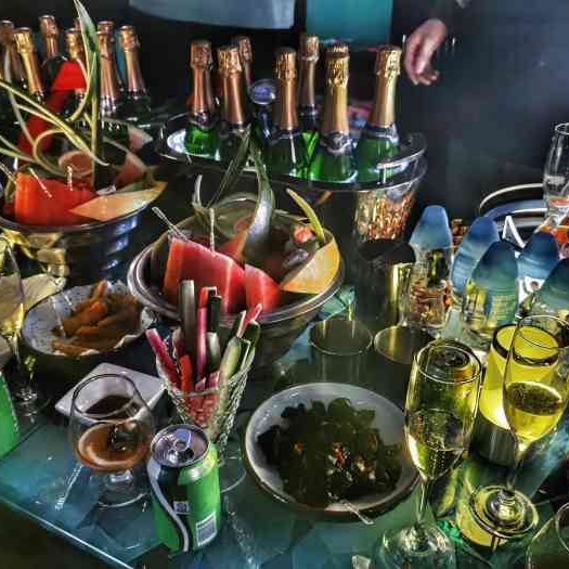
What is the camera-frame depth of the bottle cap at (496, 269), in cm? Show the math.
Edges: (497, 241), (497, 292)
Actual size parallel to the image plane ~ 6.5 cm
Apparent size = 292 - 241 = 51 px
Focal length ~ 590 px
Depth = focal length * actual size / apparent size = 590 * 6.5 / 51 = 75.2 cm
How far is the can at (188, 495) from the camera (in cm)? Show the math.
Edges: (180, 424), (187, 552)
Actual size parallel to the image plane ~ 12.6 cm
Apparent size = sqrt((187 - 180)**2 + (552 - 424)**2) = 128 px
Depth = focal length * actual size / apparent size = 590 * 12.6 / 128 = 58.1 cm
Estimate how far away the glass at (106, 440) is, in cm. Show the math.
Edges: (111, 372), (111, 507)
Actual size parallel to the image plane ~ 14.4 cm
Apparent size = 507 - 372 = 135 px
Depth = focal length * actual size / apparent size = 590 * 14.4 / 135 = 62.9 cm
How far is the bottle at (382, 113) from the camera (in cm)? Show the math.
Edges: (379, 47), (377, 182)
Actual size parallel to the image plane ~ 23.0 cm
Apparent size = sqrt((379 - 377)**2 + (182 - 47)**2) = 135 px
Depth = focal length * actual size / apparent size = 590 * 23.0 / 135 = 100.5 cm
